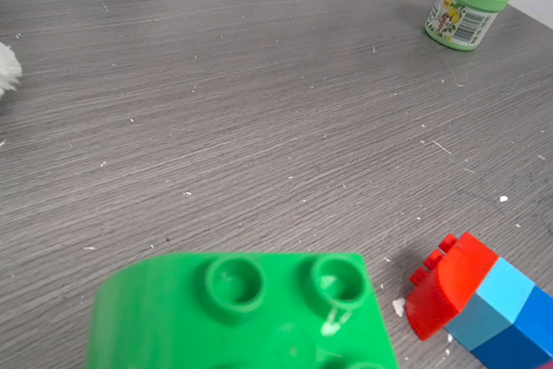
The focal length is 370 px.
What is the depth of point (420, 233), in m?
0.23
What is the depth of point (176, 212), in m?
0.21
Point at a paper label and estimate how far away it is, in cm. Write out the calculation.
Location: (458, 21)
Endpoints: (432, 10), (485, 32)
Size in the image = √((485 - 432)² + (32 - 10)²) = 57 px
Physical size ≈ 5.9 cm
Distance = focal length × physical size / size in the image = 370 × 5.9 / 57 = 38.3 cm
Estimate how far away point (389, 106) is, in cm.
31.9
